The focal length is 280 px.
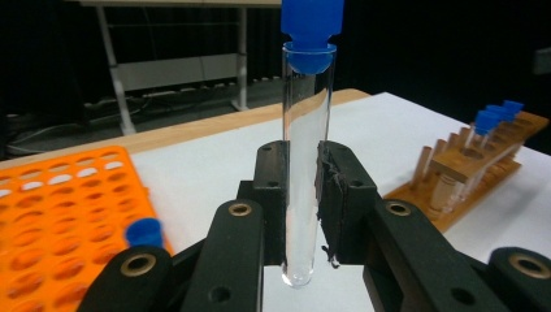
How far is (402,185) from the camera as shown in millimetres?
346

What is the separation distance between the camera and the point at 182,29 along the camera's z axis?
1833 millimetres

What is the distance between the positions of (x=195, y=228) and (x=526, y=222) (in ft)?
1.234

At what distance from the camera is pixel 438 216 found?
0.964ft

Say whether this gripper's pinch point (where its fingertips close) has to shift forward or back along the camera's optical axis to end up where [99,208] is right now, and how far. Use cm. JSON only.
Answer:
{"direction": "forward", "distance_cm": 12.2}

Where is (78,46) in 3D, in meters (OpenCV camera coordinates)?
(-1.171, -0.656, 1.662)

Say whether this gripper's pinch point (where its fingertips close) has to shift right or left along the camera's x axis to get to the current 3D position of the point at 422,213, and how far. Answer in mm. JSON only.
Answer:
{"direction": "right", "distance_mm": 26}

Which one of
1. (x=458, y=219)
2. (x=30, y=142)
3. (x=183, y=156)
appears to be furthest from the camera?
(x=30, y=142)

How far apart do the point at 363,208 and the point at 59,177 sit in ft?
0.990

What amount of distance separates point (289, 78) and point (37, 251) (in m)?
0.232

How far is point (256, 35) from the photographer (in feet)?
7.473

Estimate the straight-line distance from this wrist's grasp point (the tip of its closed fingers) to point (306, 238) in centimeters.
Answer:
2.9

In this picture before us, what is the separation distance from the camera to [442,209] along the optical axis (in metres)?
0.294

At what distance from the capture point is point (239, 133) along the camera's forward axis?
0.459 metres

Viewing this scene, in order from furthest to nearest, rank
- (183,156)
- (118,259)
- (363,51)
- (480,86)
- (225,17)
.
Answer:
(225,17)
(363,51)
(480,86)
(183,156)
(118,259)

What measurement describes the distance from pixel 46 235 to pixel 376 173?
14.17 inches

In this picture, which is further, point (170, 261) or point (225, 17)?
point (225, 17)

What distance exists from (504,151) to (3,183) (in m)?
0.488

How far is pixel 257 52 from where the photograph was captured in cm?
236.6

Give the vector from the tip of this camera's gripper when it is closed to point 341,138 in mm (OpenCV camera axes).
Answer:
(99, -37, 355)

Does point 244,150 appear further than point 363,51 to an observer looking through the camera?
No

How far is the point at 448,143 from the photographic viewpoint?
0.336 metres

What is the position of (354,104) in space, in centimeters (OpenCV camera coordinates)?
(16.6, -11.0, 59.8)

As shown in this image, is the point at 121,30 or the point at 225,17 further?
the point at 225,17

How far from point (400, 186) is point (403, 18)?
3.291 feet

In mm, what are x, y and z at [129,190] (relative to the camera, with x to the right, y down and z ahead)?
(-135, 31, 259)

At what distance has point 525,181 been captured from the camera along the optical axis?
39.7cm
